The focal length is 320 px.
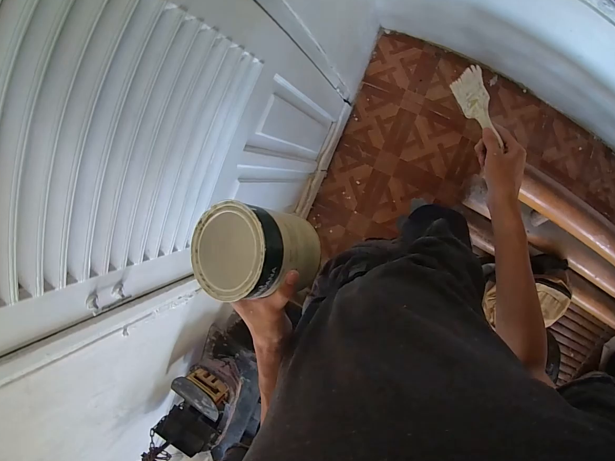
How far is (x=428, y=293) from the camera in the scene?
359 millimetres

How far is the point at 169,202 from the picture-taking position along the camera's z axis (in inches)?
22.23

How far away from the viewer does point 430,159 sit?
1293 millimetres

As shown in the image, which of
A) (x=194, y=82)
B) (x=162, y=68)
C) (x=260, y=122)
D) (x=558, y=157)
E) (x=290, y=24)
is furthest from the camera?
(x=558, y=157)

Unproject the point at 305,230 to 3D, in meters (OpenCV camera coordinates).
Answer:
(-0.003, 0.000, 0.403)

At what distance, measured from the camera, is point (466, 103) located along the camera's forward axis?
1.537 feet

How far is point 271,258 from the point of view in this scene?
33.2 cm

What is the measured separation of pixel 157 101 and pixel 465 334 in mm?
501

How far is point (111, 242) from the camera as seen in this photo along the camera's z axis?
457mm

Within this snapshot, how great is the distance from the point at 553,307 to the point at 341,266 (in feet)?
2.359

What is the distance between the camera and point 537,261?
80.4 centimetres

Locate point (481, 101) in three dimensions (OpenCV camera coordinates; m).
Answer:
(0.282, -0.210, 0.440)

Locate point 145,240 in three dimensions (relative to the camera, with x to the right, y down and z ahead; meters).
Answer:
(-0.298, 0.019, 0.543)

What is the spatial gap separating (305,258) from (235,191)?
46.8 centimetres

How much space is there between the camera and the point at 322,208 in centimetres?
145.4

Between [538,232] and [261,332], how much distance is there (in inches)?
32.64

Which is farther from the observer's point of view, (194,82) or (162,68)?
(194,82)

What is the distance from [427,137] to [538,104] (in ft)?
1.932

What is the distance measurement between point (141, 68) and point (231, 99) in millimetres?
245

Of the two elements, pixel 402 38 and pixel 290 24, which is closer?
pixel 290 24

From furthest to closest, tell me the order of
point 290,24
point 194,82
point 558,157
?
point 558,157, point 290,24, point 194,82

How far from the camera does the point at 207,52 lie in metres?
0.452

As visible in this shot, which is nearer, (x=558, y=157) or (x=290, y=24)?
(x=290, y=24)
